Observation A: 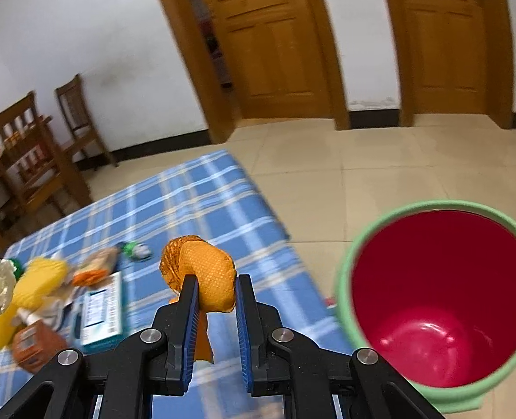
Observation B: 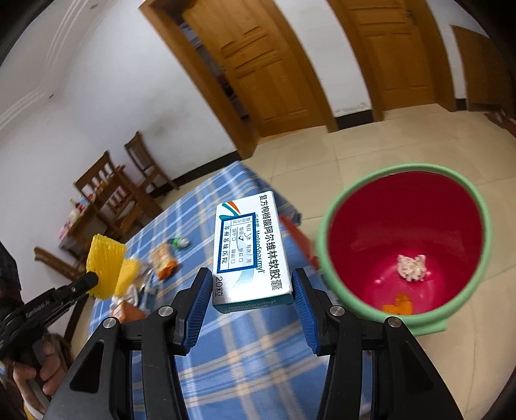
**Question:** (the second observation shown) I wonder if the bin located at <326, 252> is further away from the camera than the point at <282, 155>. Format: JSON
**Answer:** {"answer": false}

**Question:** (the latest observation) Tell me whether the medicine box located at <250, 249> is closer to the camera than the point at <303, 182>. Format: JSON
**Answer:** {"answer": true}

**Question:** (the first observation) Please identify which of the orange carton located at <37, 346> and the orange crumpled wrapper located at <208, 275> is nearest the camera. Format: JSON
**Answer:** {"answer": "orange crumpled wrapper"}

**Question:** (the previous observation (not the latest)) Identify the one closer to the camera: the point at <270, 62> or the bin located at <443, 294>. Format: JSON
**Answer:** {"answer": "bin located at <443, 294>"}

